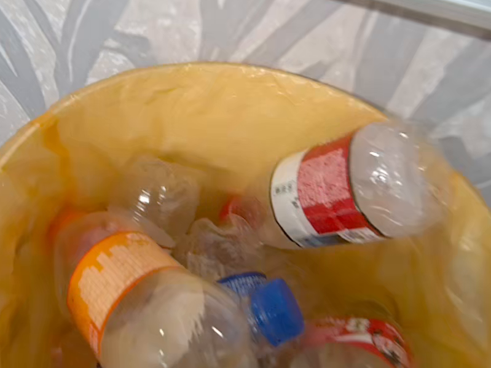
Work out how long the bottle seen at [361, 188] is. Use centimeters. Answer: 16.4
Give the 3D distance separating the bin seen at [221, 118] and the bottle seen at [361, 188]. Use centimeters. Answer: 12.0
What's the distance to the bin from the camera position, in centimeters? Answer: 31.1
